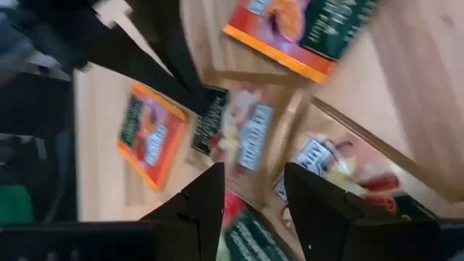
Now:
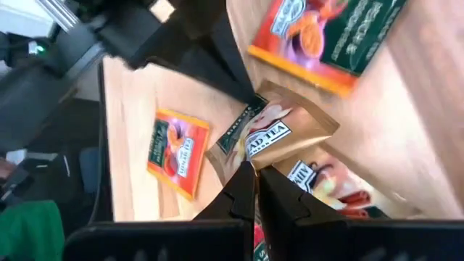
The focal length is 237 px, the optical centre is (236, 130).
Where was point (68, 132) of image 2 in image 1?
[45, 115]
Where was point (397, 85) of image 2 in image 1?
[375, 72]
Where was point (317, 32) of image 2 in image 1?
[296, 12]
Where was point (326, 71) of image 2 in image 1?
[302, 55]
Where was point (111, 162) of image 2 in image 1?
[79, 146]
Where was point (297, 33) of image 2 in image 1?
[275, 13]
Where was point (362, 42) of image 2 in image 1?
[340, 24]
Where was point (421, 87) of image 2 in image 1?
[400, 75]
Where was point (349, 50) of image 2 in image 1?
[326, 32]
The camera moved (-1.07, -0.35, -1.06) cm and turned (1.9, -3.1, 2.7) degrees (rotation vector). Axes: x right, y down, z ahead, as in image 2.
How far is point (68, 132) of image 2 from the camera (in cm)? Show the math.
Same point in image 1: (45, 115)
Lens distortion: small
Without the rotation = (45, 115) rotated by (-1.9, 3.1, -2.7) degrees = (65, 132)
Parallax in x = 65 − 68 = -3 px, too small to triangulate
Depth by eye ≈ 142.2 cm
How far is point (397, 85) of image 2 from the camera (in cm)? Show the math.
Same point in image 1: (375, 72)
Lens distortion: small
Without the rotation = (375, 72) rotated by (-1.9, 3.1, -2.7) degrees = (389, 72)
Parallax in y = 72 − 85 = -13 px
Pixels from centre = 72 − 130 = -58 px
Depth = (focal length × move down − pixels from centre × move ahead) ÷ parallax = (237 × (-0.35) − (-58) × (-1.06)) ÷ (-13) = (-82.95 − 61.48) ÷ (-13) = -144.43 ÷ (-13) = 11.1 cm
